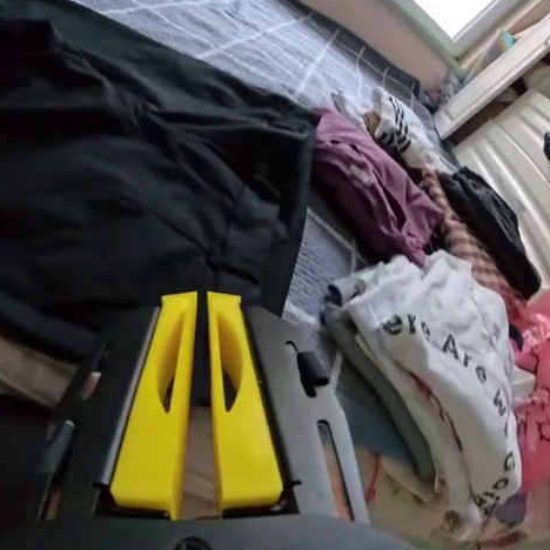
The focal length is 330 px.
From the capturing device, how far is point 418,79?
5.947 ft

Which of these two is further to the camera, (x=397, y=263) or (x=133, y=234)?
(x=397, y=263)

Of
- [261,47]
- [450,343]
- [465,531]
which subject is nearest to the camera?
[450,343]

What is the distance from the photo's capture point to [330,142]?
508 mm

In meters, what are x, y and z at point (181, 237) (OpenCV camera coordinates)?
(-0.081, -0.033, 0.281)

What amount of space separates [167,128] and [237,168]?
93 mm

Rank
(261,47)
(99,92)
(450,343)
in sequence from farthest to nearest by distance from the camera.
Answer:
(261,47) → (450,343) → (99,92)

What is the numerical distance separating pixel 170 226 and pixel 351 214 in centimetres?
29.6

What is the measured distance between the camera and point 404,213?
0.51 meters

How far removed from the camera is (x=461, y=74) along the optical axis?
5.580ft

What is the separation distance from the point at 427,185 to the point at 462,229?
12.7cm

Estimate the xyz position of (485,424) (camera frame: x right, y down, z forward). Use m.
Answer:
(0.225, 0.146, 0.288)

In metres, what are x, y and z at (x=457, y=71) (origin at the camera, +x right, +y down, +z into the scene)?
(1.172, -1.253, 1.708)

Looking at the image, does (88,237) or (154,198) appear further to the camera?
(154,198)

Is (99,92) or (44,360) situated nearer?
(44,360)

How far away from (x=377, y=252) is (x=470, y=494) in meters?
0.35

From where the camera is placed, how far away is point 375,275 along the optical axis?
40.2 centimetres

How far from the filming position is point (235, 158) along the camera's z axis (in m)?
0.38

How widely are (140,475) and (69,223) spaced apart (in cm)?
22.8

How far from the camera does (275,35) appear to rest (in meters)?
0.96

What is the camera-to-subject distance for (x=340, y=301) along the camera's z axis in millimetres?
381

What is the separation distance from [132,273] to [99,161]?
116 millimetres

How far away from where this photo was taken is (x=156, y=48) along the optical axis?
0.45 metres
